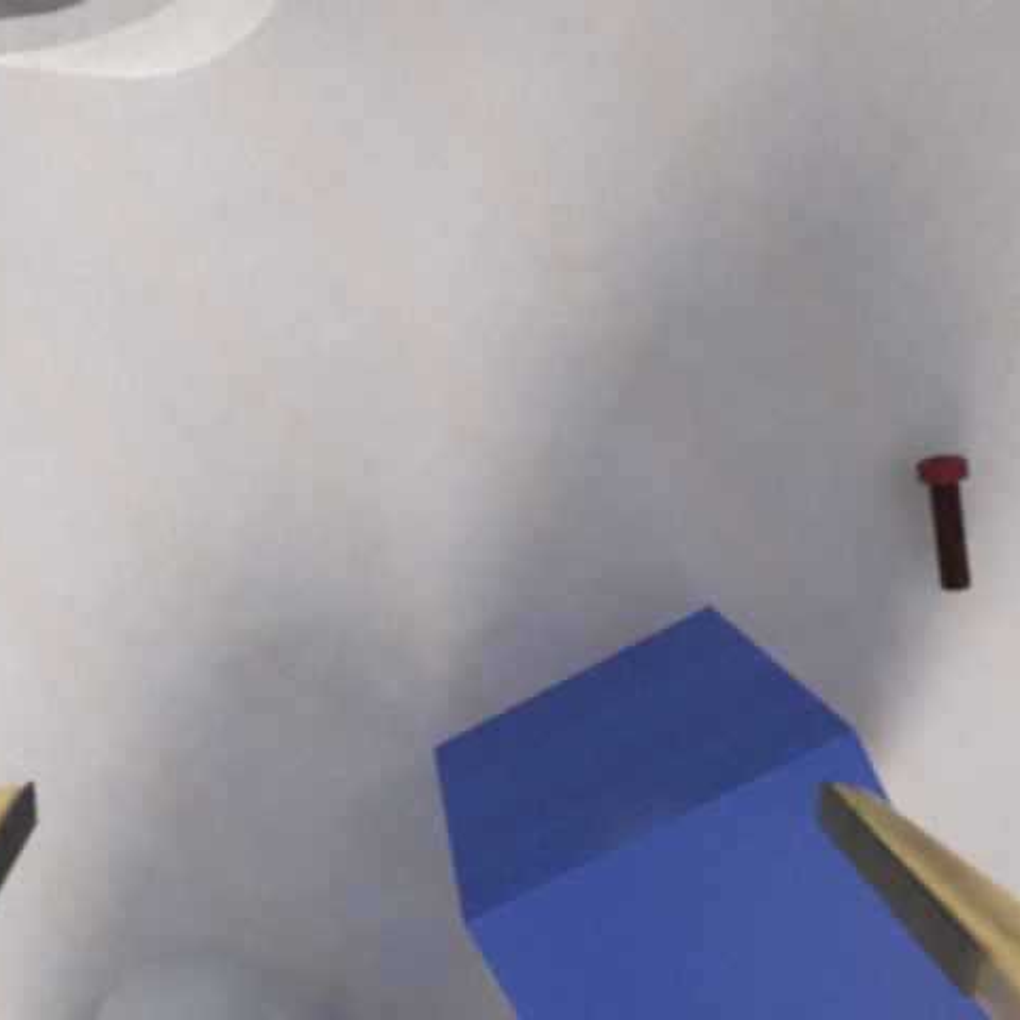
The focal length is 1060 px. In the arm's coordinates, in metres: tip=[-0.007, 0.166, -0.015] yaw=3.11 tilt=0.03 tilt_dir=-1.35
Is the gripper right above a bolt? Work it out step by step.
Bolt: at (948, 517)
Going straight down, the gripper lands at: (405, 637)
Error right in the picture ≈ 0.090 m
Error up in the picture ≈ 0.024 m
Picture right, in the arm's axes = (cos(yaw), sin(yaw)) = (cos(3.11), sin(3.11)) = (-1.000, 0.032)
Picture up, in the arm's axes = (-sin(yaw), cos(yaw)) = (-0.032, -1.000)
Move = error right × picture right + error up × picture up = 0.090 × (-1.000, 0.032) + 0.024 × (-0.032, -1.000) = (-0.091, -0.021) m
New position = tip + move = (-0.007, 0.166) + (-0.091, -0.021) = (-0.098, 0.145) m
Length of the move = √((-0.091)² + (-0.021)²) = 0.093 m
Lined up (within 0.02 m)? 0.093 ≥ 0.02, so no
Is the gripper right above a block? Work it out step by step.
Block: at (676, 846)
Going straight down, the gripper lands at: (405, 637)
Error right in the picture ≈ 0.032 m
Error up in the picture ≈ -0.009 m
Picture right, in the arm's axes = (cos(yaw), sin(yaw)) = (cos(3.11), sin(3.11)) = (-1.000, 0.032)
Picture up, in the arm's axes = (-sin(yaw), cos(yaw)) = (-0.032, -1.000)
Move = error right × picture right + error up × picture up = 0.032 × (-1.000, 0.032) + (-0.009) × (-0.032, -1.000) = (-0.032, 0.010) m
New position = tip + move = (-0.007, 0.166) + (-0.032, 0.010) = (-0.039, 0.176) m
Length of the move = √((-0.032)² + 0.010²) = 0.034 m
Lined up (within 0.02 m)? 0.034 ≥ 0.02, so no
